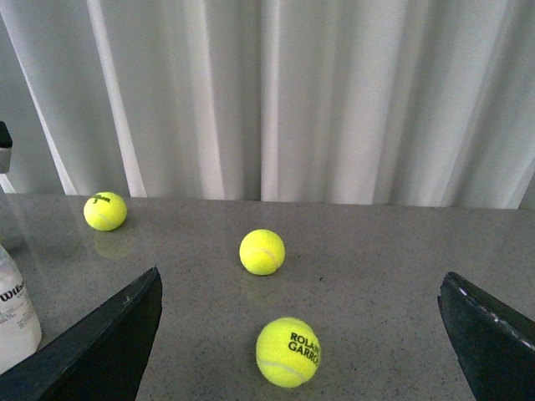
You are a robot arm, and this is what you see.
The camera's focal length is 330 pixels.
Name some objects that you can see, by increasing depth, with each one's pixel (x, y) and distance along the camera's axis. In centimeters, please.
yellow tennis ball: [288, 354], 32.8 cm
yellow tennis ball: [262, 251], 47.0 cm
yellow tennis ball: [104, 211], 56.8 cm

